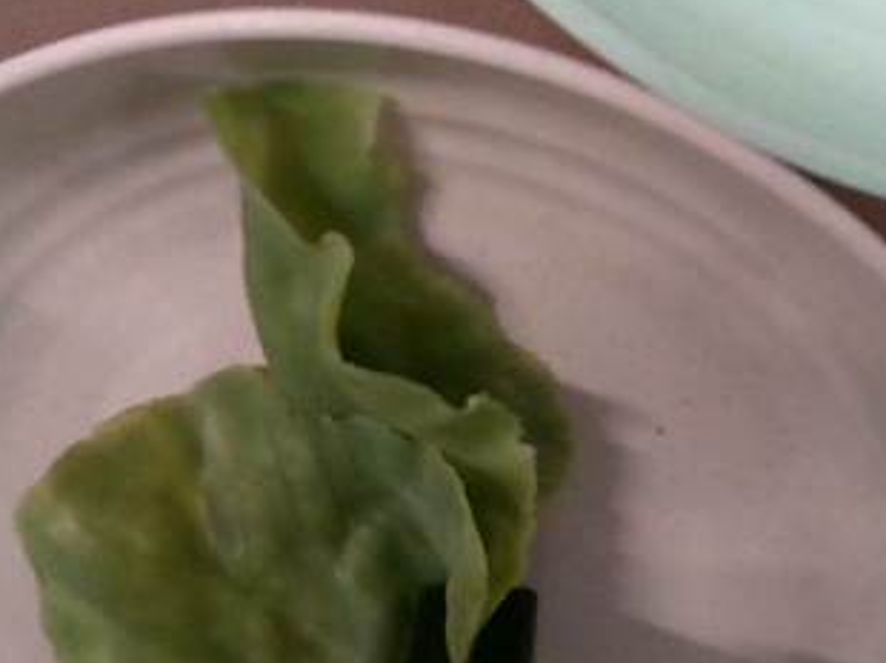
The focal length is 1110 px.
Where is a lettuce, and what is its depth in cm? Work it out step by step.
Position in the image: (235, 544)
Endpoints: (172, 395), (523, 561)
Apparent span = sqrt((523 - 172)**2 + (561 - 395)**2) = 388 px
Real span ~ 5.3 cm
Depth = focal length * real span / apparent span = 1110 * 5.3 / 388 = 15.2 cm
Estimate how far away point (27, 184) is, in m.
0.143
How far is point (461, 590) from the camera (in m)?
0.140
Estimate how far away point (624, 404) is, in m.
0.148
